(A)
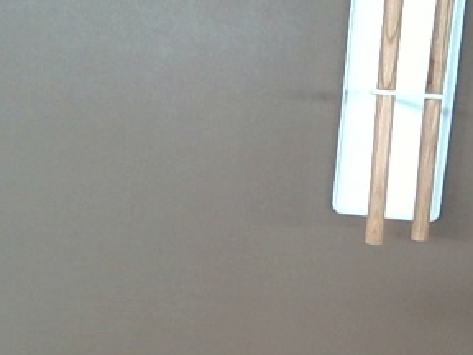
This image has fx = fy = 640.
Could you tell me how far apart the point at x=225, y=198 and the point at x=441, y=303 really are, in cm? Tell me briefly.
Straight line: 24 cm.
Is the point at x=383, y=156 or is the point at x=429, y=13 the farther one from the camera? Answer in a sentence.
The point at x=429, y=13 is more distant.
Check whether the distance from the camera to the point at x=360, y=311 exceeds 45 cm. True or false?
True
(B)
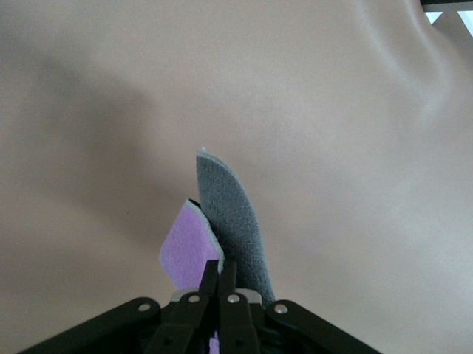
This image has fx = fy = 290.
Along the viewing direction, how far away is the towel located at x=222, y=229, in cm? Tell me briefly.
Roughly 18 cm from the viewpoint.
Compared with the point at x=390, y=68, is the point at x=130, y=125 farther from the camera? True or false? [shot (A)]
True
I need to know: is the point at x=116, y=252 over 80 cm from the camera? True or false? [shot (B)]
False
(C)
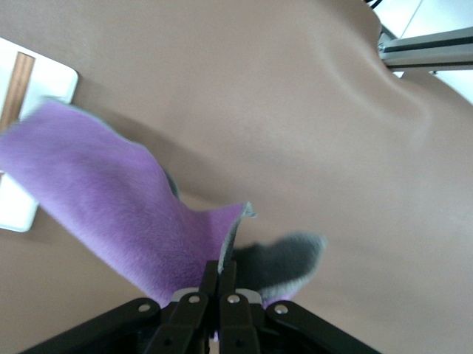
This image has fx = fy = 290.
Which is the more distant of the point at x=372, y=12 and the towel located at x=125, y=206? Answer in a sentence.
The more distant is the point at x=372, y=12.
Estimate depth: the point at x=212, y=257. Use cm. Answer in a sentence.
The point at x=212, y=257 sits about 17 cm away.
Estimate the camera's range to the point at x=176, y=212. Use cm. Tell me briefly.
Looks like 21 cm.
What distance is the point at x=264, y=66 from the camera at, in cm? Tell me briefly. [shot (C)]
Close to 44 cm.
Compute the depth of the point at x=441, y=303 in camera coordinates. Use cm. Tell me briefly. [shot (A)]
62 cm from the camera.
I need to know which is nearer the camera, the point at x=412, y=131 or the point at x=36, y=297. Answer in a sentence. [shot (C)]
The nearer one is the point at x=36, y=297.
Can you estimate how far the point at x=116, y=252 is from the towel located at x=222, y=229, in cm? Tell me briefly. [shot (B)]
approx 31 cm
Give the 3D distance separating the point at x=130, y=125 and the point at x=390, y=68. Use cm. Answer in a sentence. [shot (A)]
My estimate is 29 cm.
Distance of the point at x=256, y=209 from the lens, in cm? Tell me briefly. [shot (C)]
Somewhere near 51 cm.
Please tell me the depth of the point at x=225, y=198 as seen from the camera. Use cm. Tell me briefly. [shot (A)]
About 65 cm.
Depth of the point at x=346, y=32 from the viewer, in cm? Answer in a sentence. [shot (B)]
It's roughly 36 cm from the lens.
